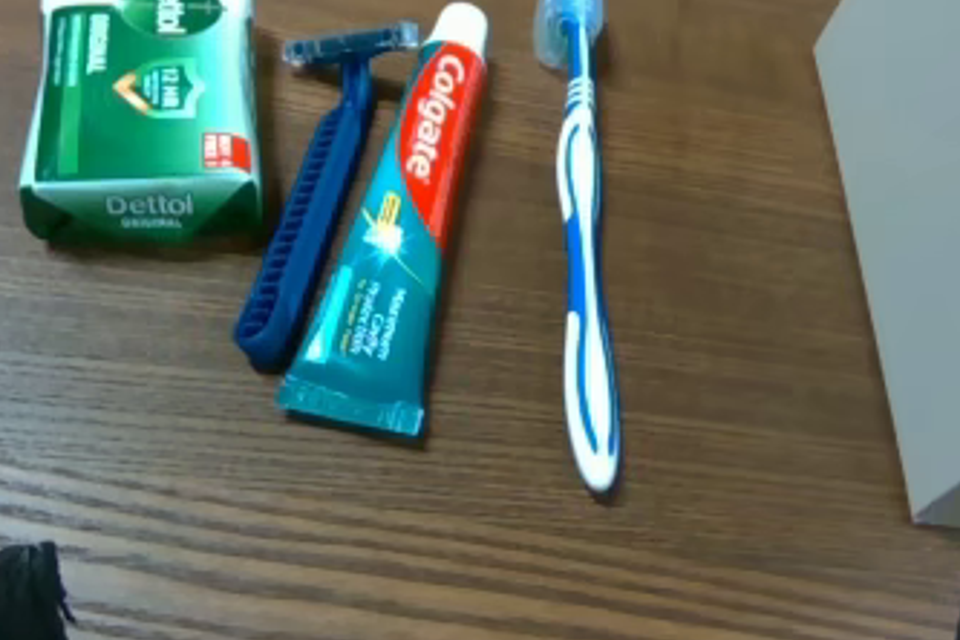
Operator: Setting something down next to the toothbrush @ (569, 10) but not between the toothpaste tube @ (353, 384) and the toothbrush @ (569, 10), which side of the toothbrush @ (569, 10) should it go, left or right?
Robot: right
Operator: Suppose a calibration error shifted a marker from the blue razor @ (269, 327) to the toothbrush @ (569, 10). In which direction is the shift, left or right?
Robot: right
Operator: Starting a slow downward pan at the top of the picture, which would a viewer see before the other: the toothbrush @ (569, 10) or the blue razor @ (269, 327)?
Robot: the toothbrush
Operator: In standard image coordinates, where y grows downward, which of the blue razor @ (269, 327) or the toothbrush @ (569, 10) has the larger y value?
Robot: the blue razor
Operator: Hit the blue razor @ (269, 327) from its left side, as seen in the image: would it move toward the picture's middle?
Robot: yes
